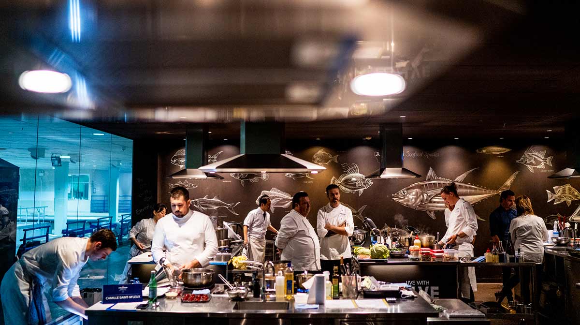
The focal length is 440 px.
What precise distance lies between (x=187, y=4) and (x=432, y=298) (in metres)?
3.38

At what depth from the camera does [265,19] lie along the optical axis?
8.48ft

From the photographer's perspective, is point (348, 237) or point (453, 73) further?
point (348, 237)

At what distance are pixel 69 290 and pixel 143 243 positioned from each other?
3758mm

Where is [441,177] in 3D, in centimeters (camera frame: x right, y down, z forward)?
(304, 30, 880)

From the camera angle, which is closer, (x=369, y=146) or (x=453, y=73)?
(x=453, y=73)

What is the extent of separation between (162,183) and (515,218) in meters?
6.51

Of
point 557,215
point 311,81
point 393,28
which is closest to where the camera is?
point 393,28

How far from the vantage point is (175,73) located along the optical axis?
378 cm

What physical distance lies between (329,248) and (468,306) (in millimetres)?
2472

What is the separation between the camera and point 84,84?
4.18 m

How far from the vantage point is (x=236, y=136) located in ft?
27.8

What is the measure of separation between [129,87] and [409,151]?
607cm

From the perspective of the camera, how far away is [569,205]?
8.70 m

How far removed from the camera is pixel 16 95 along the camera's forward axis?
463 cm

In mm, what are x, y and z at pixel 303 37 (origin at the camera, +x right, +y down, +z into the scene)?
(88, -823, 2893)

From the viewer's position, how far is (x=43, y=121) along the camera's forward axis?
6.05m

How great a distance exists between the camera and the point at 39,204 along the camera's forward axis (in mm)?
5656

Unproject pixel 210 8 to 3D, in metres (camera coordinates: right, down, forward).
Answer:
(-0.43, -0.85, 2.41)

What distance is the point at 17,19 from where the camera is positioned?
263cm

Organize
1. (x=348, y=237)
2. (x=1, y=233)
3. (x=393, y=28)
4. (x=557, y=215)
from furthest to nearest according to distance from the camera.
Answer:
(x=557, y=215) → (x=348, y=237) → (x=1, y=233) → (x=393, y=28)

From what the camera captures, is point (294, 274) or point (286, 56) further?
point (294, 274)

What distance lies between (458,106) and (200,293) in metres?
3.79
